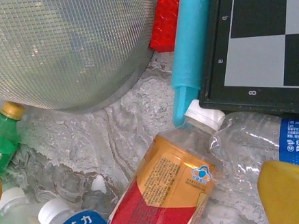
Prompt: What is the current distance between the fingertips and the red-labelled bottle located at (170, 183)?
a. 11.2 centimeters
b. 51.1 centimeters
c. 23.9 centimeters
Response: a. 11.2 centimeters

